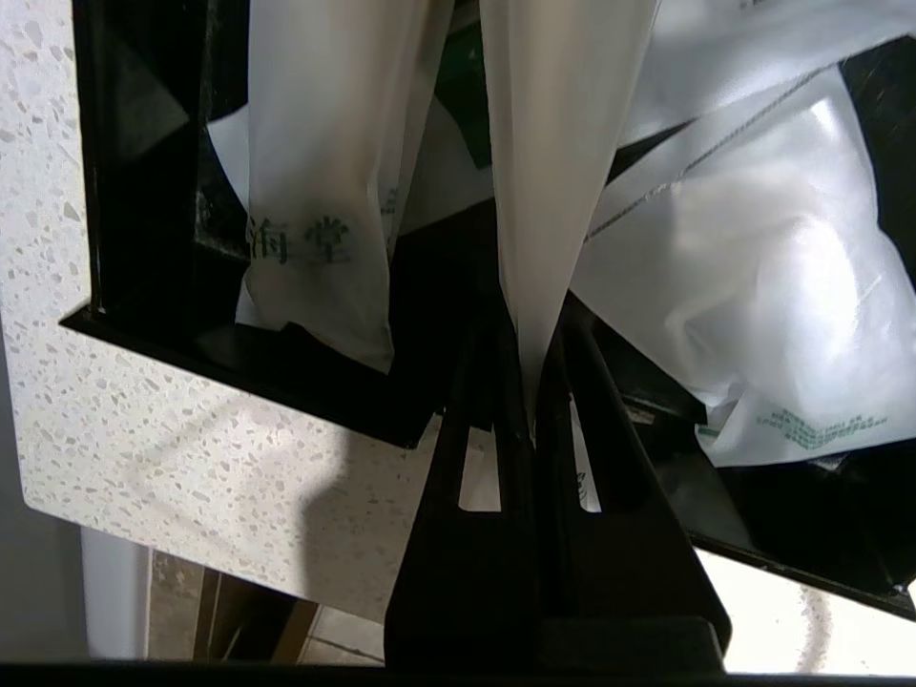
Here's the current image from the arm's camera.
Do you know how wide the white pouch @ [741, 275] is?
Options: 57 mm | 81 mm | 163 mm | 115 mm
57 mm
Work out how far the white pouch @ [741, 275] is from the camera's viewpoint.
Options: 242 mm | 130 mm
130 mm
